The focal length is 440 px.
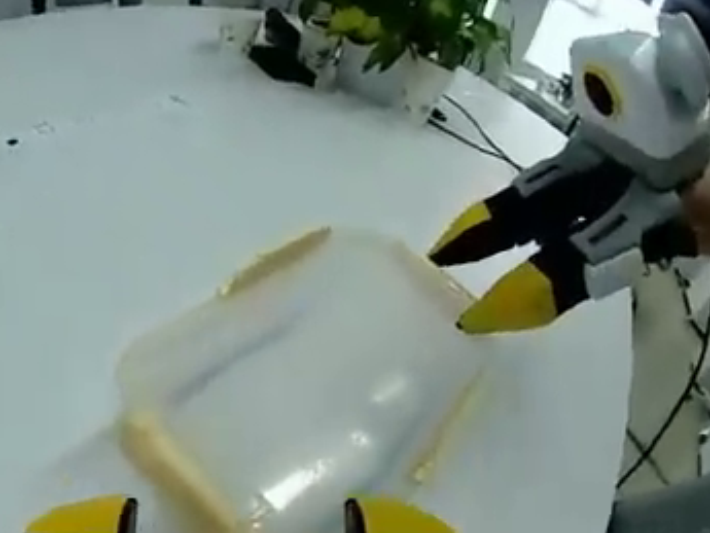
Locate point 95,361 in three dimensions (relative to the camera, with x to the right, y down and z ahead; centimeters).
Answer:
(-13.2, 4.9, 19.2)

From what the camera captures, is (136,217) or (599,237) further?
(136,217)

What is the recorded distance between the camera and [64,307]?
20.5cm

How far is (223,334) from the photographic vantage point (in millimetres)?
233

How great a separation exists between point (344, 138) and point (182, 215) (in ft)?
0.93

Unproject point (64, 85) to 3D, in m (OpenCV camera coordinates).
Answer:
(-0.327, -0.228, 0.401)

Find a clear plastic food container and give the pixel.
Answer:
(301, 387)

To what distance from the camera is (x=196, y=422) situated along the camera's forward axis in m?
0.19

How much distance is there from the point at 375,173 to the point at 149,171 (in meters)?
0.25

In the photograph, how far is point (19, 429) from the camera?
0.15 metres

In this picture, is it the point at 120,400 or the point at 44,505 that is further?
the point at 120,400

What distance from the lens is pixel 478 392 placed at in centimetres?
29.8

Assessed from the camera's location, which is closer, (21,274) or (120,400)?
(120,400)

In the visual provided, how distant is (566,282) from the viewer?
0.18m

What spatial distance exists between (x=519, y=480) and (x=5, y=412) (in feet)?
1.01

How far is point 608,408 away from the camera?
1.190 feet

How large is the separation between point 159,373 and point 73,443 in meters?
0.06

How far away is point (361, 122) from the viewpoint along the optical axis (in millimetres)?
605
